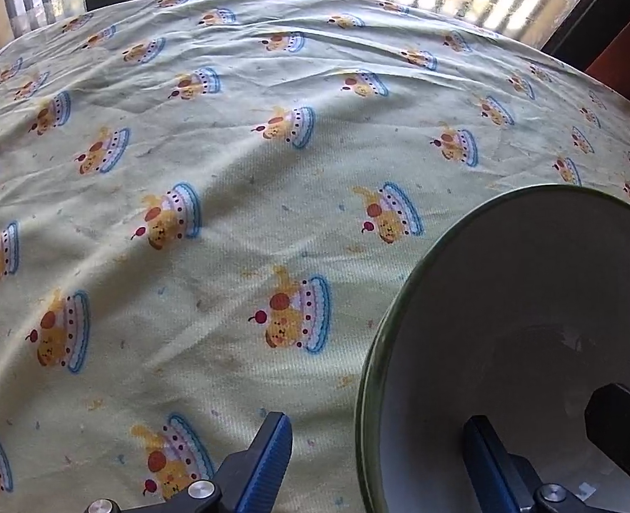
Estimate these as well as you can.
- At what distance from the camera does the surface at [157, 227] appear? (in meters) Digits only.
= 0.165
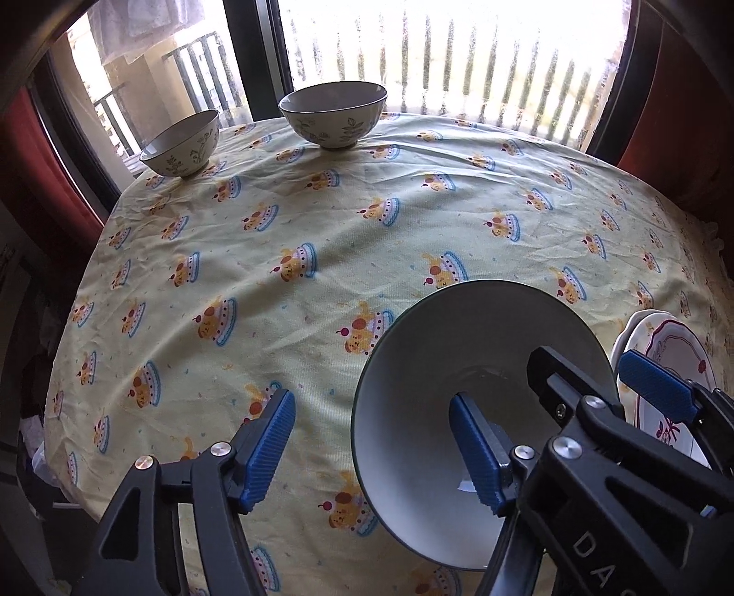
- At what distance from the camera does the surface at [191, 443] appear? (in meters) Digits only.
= 0.159
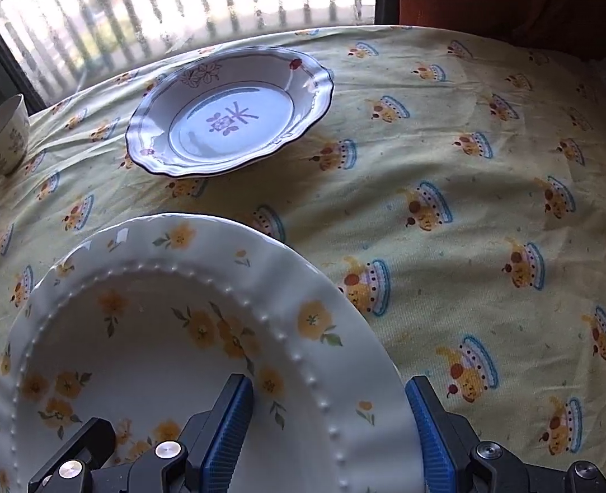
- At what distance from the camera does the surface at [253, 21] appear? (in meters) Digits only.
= 1.711
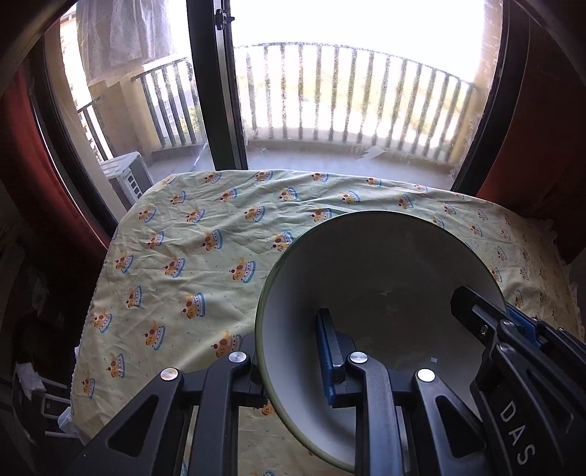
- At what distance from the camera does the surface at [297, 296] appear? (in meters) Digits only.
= 0.105
